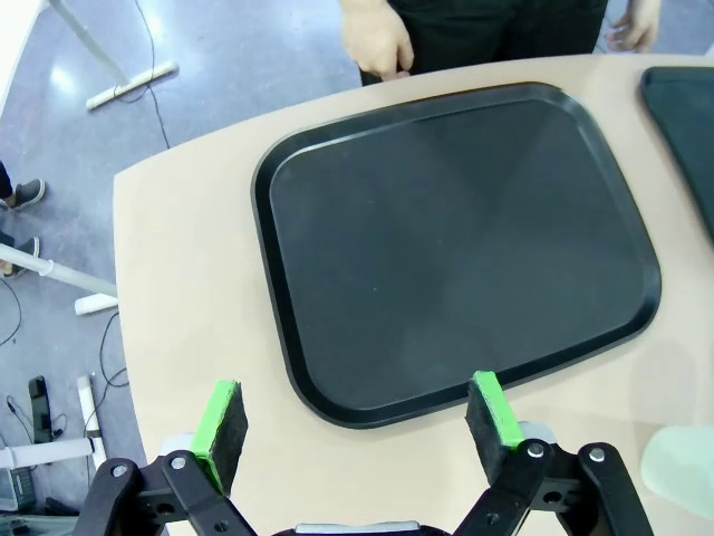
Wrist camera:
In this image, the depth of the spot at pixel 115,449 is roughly 118.7 cm.
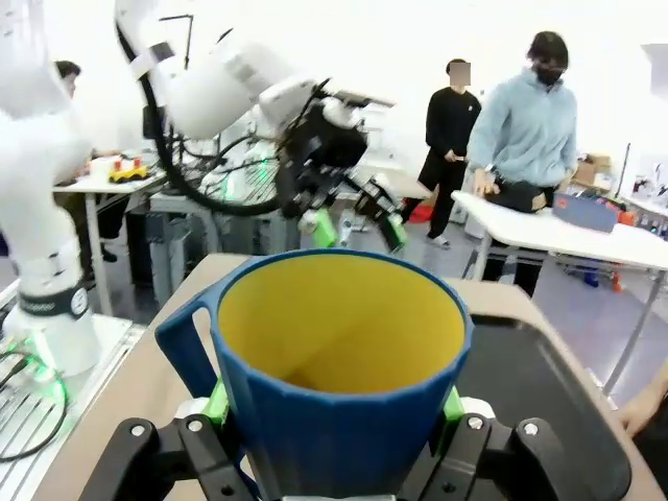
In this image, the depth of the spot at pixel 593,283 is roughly 304.8 cm.
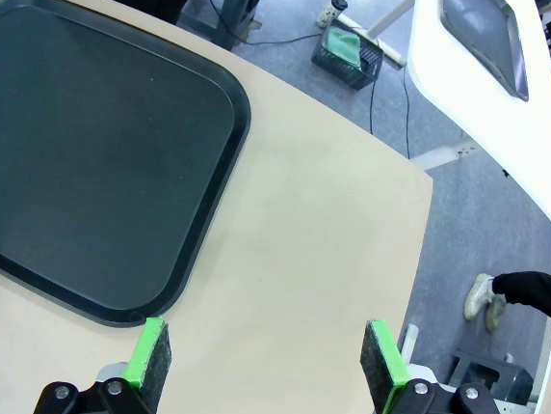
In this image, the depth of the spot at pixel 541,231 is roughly 216.4 cm.
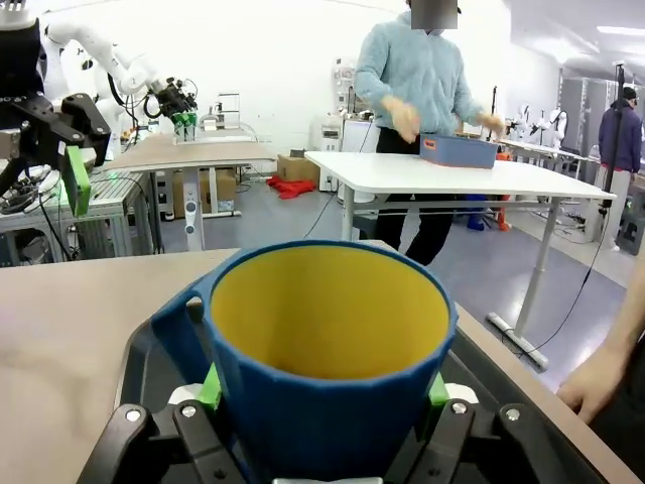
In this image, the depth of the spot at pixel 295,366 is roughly 14.7 cm.
